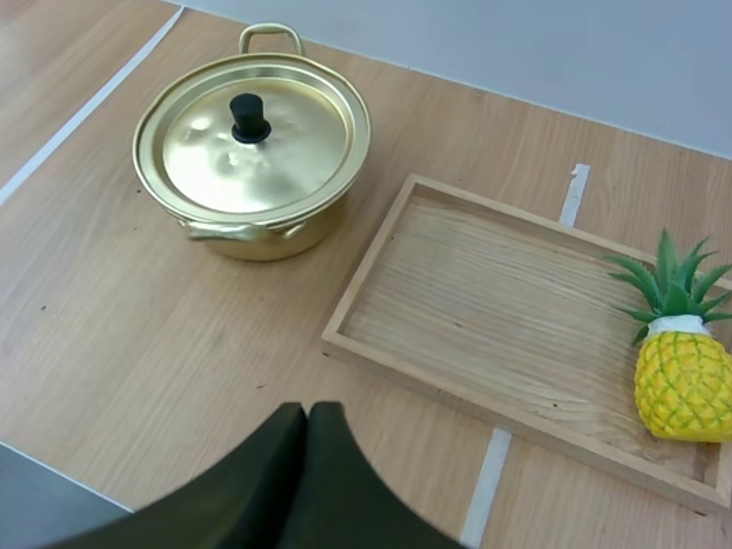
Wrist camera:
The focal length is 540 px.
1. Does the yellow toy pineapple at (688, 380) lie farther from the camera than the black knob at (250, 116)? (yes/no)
No
